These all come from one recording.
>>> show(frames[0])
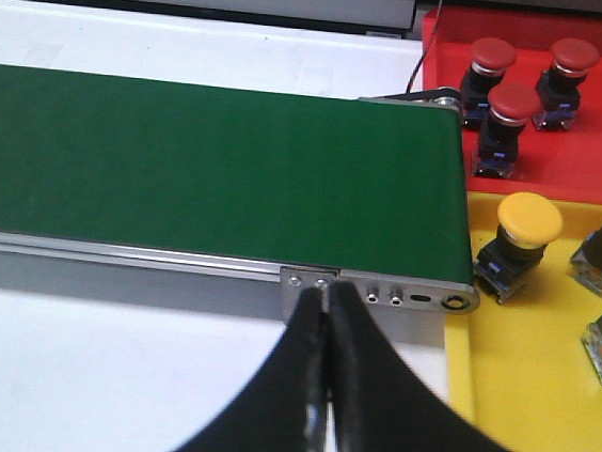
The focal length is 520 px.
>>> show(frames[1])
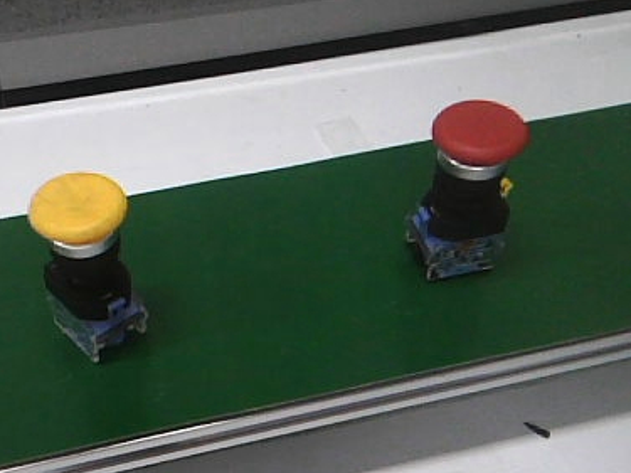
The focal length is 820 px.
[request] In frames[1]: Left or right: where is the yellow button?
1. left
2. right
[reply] 1
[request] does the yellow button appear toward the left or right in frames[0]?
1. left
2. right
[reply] 2
